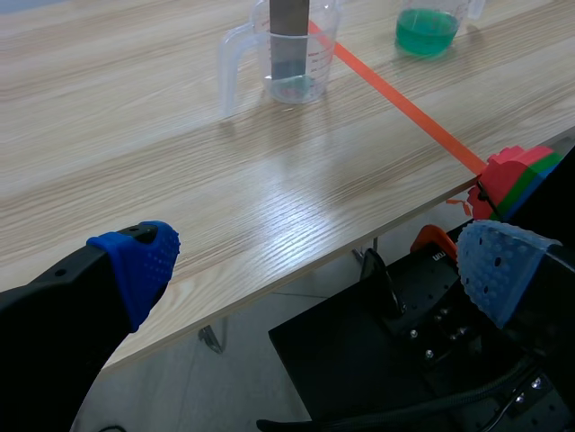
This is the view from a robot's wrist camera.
I need to know: is pixel [138, 256] nearer the camera than pixel [350, 357] is? Answer in JSON. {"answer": true}
Please compute the straight-line distance between pixel [411, 231] and pixel [150, 74]. Use cm. Answer in JSON. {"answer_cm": 87.7}
What is the distance between the camera and pixel [150, 74] in cm? Answer in JSON. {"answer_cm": 44.2}
